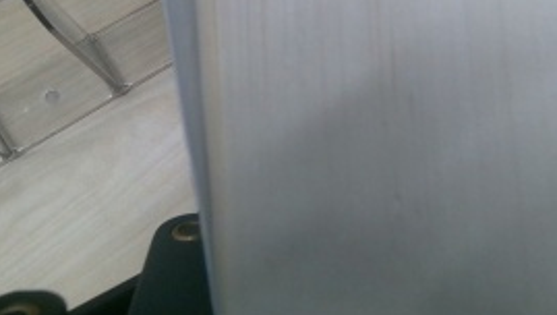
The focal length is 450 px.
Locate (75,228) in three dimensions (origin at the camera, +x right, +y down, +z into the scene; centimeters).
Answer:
(-13.0, 4.5, 29.8)

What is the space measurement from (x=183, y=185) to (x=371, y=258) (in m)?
0.26

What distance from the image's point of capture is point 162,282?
0.247 ft

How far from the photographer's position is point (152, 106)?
309 millimetres

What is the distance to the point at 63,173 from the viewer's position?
301 mm

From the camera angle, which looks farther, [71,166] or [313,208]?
[71,166]

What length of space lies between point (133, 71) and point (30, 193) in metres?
0.10

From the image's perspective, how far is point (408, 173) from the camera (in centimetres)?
5.8

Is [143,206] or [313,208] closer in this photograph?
[313,208]

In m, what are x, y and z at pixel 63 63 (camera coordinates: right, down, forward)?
(-0.145, -0.064, 0.308)

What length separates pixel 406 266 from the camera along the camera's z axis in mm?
59

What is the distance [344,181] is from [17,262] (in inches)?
11.72

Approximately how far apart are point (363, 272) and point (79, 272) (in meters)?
0.28

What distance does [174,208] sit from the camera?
303mm

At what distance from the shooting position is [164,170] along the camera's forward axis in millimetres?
305

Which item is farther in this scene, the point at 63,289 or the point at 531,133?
the point at 63,289

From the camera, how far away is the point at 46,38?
1.013ft

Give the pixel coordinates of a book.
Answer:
[402, 129]
